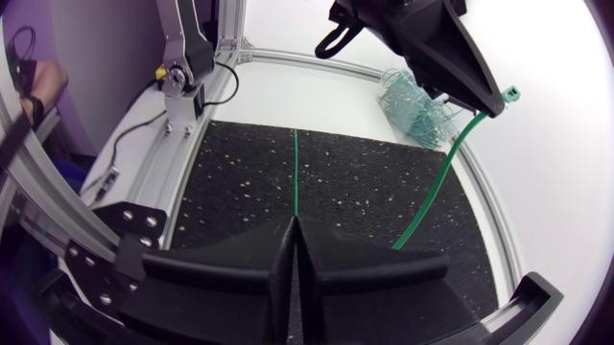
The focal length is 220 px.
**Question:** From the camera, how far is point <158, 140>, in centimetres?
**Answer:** 32.1 centimetres from the camera.

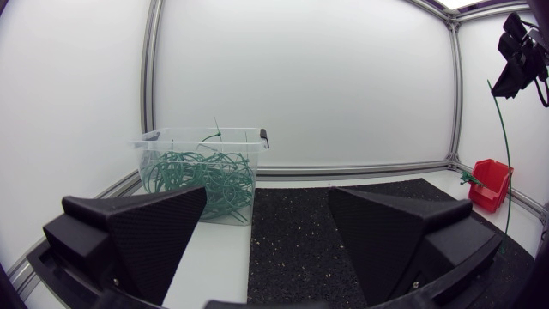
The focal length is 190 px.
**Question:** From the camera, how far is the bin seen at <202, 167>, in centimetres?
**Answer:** 32.7 centimetres from the camera.

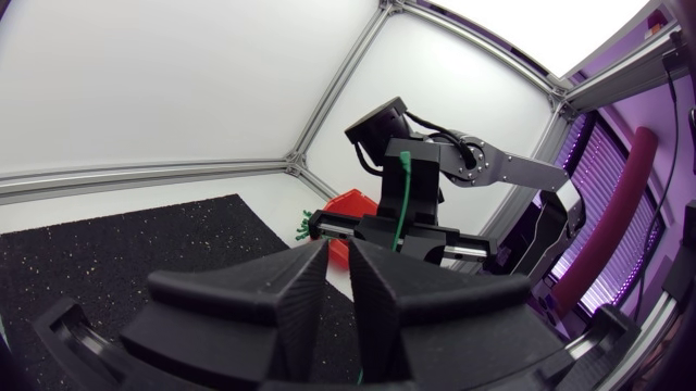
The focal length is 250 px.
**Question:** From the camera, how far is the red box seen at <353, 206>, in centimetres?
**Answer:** 74.5 centimetres from the camera.

